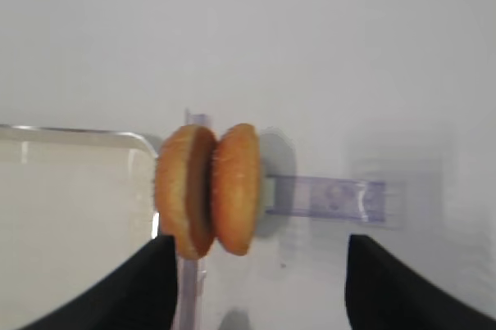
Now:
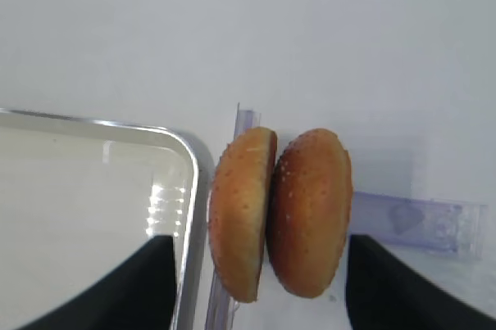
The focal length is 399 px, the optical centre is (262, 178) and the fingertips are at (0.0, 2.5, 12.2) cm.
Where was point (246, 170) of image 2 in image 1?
[173, 155]
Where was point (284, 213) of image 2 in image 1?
[212, 188]
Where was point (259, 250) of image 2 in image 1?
[186, 213]
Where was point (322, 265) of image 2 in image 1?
[242, 225]
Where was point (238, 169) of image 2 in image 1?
[168, 155]
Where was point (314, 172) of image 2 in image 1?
[230, 155]
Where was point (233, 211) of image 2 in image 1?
[163, 185]
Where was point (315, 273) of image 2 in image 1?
[237, 232]
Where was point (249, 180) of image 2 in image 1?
[175, 162]
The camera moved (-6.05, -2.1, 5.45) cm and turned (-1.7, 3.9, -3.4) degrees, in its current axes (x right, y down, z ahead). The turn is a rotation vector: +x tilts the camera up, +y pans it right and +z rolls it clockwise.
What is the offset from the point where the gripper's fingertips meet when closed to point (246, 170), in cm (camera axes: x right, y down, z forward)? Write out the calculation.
Match in image 1: (173, 155)
Lens distortion: small
Corrected for the turn = (173, 155) rotated by (1.7, -3.9, 3.4) degrees = (146, 136)
Parallax in x = 146 − 246 = -100 px
Pixels from centre = 146 − 262 = -116 px
Depth = (focal length × move right − pixels from centre × move ahead) ÷ parallax = (399 × (-6.05) − (-116) × 5.45) ÷ (-100) = (-2413.95 − (-632.2)) ÷ (-100) = -1781.75 ÷ (-100) = 17.8 cm
Right of the camera = (x − centre x) × depth ÷ focal length = (246 − 262) × 17.8 ÷ 399 = -0.7 cm
Down from the camera = (y − centre y) × depth ÷ focal length = (170 − 178) × 17.8 ÷ 399 = -0.4 cm
Offset = (right, down, depth) − fingertips = (-0.7, -0.4, 17.8) − (0.0, 2.5, 12.2) = (-0.7, -2.9, 5.6) cm
Would the fingertips close on that exact spot? no
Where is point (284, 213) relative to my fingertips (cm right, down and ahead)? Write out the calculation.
Match in image 1: (212, 188)
Lens distortion: small
Corrected for the turn = (212, 188) rotated by (1.7, -3.9, 3.4) degrees = (184, 172)
Parallax in x = 184 − 284 = -100 px
Pixels from centre = 184 − 262 = -78 px
Depth = (focal length × move right − pixels from centre × move ahead) ÷ parallax = (399 × (-6.05) − (-78) × 5.45) ÷ (-100) = (-2413.95 − (-425.1)) ÷ (-100) = -1988.85 ÷ (-100) = 19.9 cm
Right of the camera = (x − centre x) × depth ÷ focal length = (284 − 262) × 19.9 ÷ 399 = 1.1 cm
Down from the camera = (y − centre y) × depth ÷ focal length = (213 − 178) × 19.9 ÷ 399 = 1.7 cm
Offset = (right, down, depth) − fingertips = (1.1, 1.7, 19.9) − (0.0, 2.5, 12.2) = (1.1, -0.8, 7.7) cm
Would the fingertips close on that exact spot? no
